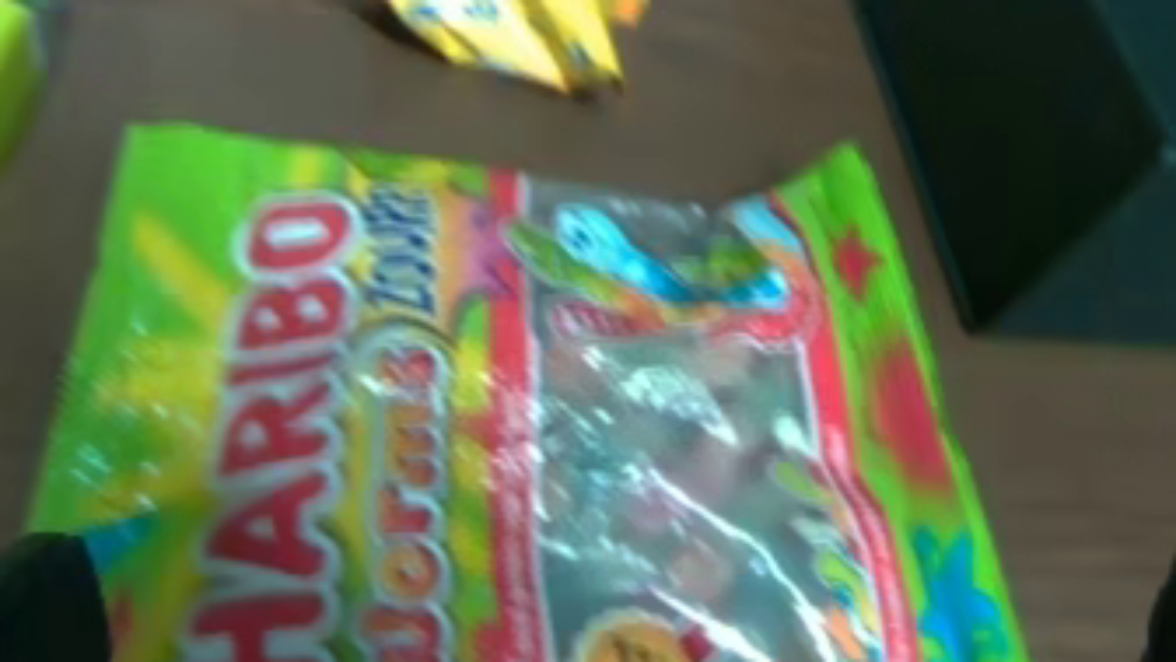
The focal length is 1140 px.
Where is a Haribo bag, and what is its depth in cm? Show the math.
Pixel: (505, 474)
Endpoints: (44, 481), (939, 427)
Apparent size = √((939 − 44)² + (481 − 427)²) = 897 px
Physical size ≈ 18.1 cm
Distance from the camera = focal length × physical size ÷ apparent size = 1140 × 18.1 ÷ 897 = 23.0 cm
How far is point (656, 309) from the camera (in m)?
0.255
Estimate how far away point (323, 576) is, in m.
0.197
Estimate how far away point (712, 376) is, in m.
0.241
